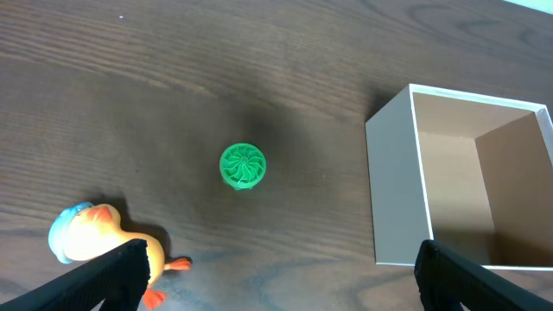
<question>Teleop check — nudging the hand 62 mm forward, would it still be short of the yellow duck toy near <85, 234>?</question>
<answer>yes</answer>
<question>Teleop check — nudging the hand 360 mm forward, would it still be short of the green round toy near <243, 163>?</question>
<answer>no</answer>
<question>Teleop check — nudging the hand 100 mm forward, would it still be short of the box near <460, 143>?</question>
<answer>yes</answer>
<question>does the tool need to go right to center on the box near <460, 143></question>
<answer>yes</answer>
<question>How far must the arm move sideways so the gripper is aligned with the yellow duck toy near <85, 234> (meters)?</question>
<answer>0.169 m left</answer>
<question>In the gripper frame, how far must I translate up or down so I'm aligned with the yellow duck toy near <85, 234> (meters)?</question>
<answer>0.097 m down</answer>
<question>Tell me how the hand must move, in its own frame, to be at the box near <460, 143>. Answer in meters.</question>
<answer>0.271 m right / 0.095 m down / 0.312 m forward</answer>
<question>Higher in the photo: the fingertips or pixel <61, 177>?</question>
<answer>pixel <61, 177></answer>
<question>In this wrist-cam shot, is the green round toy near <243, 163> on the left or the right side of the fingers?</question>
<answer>left</answer>
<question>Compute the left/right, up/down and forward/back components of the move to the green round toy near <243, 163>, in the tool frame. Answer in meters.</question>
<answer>0.039 m left / 0.071 m down / 0.201 m forward</answer>
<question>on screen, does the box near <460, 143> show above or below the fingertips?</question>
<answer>above</answer>
